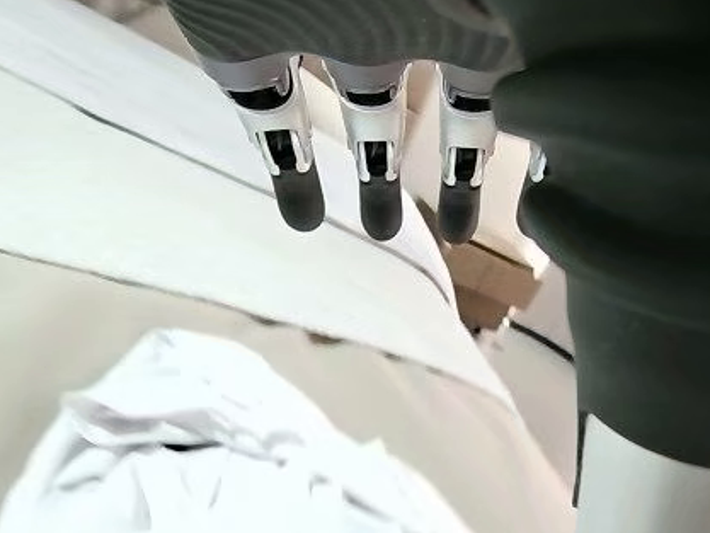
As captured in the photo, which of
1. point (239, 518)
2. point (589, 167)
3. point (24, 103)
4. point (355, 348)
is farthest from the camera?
point (24, 103)

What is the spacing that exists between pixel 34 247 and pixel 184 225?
16.7 centimetres

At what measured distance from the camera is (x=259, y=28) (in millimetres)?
85

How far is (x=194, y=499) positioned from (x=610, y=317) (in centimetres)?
22.6

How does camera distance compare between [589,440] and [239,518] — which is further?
[239,518]

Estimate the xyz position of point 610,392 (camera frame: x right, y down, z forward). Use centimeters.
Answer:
(3.4, 1.7, 6.6)

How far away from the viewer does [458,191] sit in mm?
155

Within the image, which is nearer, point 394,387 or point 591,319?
point 591,319

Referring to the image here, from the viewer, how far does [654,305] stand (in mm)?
54

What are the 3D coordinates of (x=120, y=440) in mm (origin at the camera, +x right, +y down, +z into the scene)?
(-114, 85, 261)

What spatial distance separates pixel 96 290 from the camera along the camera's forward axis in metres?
0.390

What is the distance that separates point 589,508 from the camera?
77 millimetres

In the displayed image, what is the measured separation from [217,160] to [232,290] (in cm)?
37.4

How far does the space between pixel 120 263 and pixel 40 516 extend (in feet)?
0.841

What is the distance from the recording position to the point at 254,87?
12.6 centimetres

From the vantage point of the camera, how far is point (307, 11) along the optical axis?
78 millimetres

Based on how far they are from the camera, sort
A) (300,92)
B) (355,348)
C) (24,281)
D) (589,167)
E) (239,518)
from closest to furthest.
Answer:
(589,167) < (300,92) < (239,518) < (24,281) < (355,348)

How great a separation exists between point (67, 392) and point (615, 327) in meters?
0.288

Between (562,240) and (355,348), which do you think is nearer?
(562,240)

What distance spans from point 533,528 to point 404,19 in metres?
0.386

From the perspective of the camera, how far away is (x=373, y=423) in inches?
14.92

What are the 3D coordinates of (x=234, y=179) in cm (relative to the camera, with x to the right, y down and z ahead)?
(-16.6, -11.8, 78.4)

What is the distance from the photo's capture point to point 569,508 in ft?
1.392
